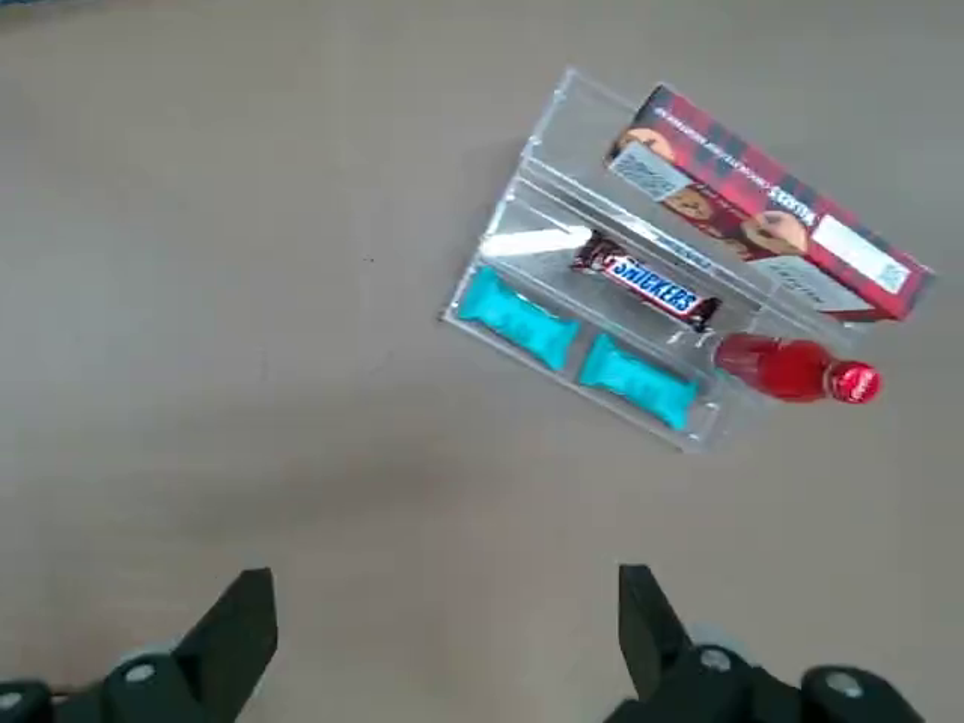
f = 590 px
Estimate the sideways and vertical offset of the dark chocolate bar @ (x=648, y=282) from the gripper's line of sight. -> The move is 15.8 centimetres right and 8.5 centimetres up.
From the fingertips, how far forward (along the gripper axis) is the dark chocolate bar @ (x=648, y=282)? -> Approximately 39.3 centimetres.
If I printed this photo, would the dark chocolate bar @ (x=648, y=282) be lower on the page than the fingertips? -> No.
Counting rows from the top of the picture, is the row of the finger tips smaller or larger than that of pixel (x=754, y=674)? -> The row number is smaller for the finger tips.
